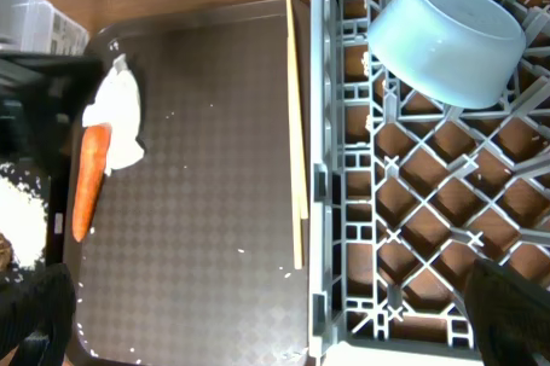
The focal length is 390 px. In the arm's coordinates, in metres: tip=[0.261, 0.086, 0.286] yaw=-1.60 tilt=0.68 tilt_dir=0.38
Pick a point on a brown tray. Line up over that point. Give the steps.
Brown tray: pixel (191, 286)
Where the gripper would land: (363, 245)
Gap right in the picture: about -0.179 m
Gap up in the picture: about -0.046 m
Picture right, in the arm's axes = (cos(yaw), sin(yaw)) = (cos(-1.60), sin(-1.60)) = (-0.029, -1.000)
Picture up, in the arm's axes = (-sin(yaw), cos(yaw)) = (1.000, -0.029)
Move = gap right * picture right + gap up * picture up = -0.179 * (-0.029, -1.000) + (-0.046) * (1.000, -0.029) = (-0.041, 0.180) m
Target = tip + move = (0.261, 0.086) + (-0.041, 0.180) = (0.220, 0.266) m
Length of the move = sqrt((-0.041)^2 + 0.180^2) = 0.185 m
Lined up before moving (within 0.02 m)? 0.185 >= 0.02, so no
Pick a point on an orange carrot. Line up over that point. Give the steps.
Orange carrot: pixel (97, 134)
Where the gripper would land: (363, 245)
Gap right in the picture: about -0.293 m
Gap up in the picture: about 0.120 m
Picture right, in the arm's axes = (cos(yaw), sin(yaw)) = (cos(-1.60), sin(-1.60)) = (-0.029, -1.000)
Picture up, in the arm's axes = (-sin(yaw), cos(yaw)) = (1.000, -0.029)
Move = gap right * picture right + gap up * picture up = -0.293 * (-0.029, -1.000) + 0.120 * (1.000, -0.029) = (0.128, 0.290) m
Target = tip + move = (0.261, 0.086) + (0.128, 0.290) = (0.389, 0.376) m
Length of the move = sqrt(0.128^2 + 0.290^2) = 0.317 m
Lined up before moving (within 0.02 m)? 0.317 >= 0.02, so no
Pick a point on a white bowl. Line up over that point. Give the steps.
White bowl: pixel (446, 39)
Where the gripper would land: (363, 245)
Gap right in the picture: about 0.069 m
Gap up in the picture: about 0.140 m
Picture right, in the arm's axes = (cos(yaw), sin(yaw)) = (cos(-1.60), sin(-1.60)) = (-0.029, -1.000)
Picture up, in the arm's axes = (-sin(yaw), cos(yaw)) = (1.000, -0.029)
Move = gap right * picture right + gap up * picture up = 0.069 * (-0.029, -1.000) + 0.140 * (1.000, -0.029) = (0.138, -0.073) m
Target = tip + move = (0.261, 0.086) + (0.138, -0.073) = (0.399, 0.013) m
Length of the move = sqrt(0.138^2 + (-0.073)^2) = 0.156 m
Lined up before moving (within 0.02 m)? 0.156 >= 0.02, so no
